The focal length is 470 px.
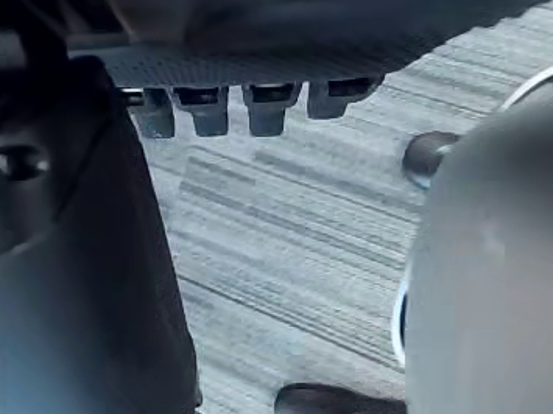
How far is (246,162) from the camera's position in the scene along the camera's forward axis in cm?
63.6

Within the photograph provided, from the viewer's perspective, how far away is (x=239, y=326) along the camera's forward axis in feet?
2.158

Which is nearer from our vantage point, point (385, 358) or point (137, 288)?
point (137, 288)

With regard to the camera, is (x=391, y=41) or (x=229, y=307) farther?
(x=229, y=307)

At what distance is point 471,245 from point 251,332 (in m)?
0.590

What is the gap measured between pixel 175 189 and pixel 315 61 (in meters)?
0.604

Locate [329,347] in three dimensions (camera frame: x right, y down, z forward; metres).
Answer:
(0.069, 0.187, 0.639)

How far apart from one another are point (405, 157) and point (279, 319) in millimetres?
267

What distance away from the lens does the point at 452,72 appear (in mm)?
588

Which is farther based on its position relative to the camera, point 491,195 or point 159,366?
point 491,195

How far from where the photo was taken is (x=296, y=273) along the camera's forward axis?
63.8 cm

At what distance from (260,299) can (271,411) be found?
0.525 ft

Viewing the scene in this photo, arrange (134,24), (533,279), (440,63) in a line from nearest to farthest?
1. (134,24)
2. (533,279)
3. (440,63)

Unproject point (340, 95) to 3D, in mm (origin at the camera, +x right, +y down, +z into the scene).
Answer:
(14, -24, 105)

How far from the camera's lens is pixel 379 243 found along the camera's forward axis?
0.617 m

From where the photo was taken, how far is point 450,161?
110mm

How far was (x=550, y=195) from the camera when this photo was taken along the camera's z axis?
0.280ft

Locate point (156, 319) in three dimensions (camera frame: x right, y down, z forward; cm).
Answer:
(-1.7, 1.6, 6.5)

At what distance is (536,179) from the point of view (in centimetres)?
8.7

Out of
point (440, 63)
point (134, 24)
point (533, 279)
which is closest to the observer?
point (134, 24)

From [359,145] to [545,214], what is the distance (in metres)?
0.536

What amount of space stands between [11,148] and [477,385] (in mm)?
84

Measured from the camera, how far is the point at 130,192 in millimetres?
62
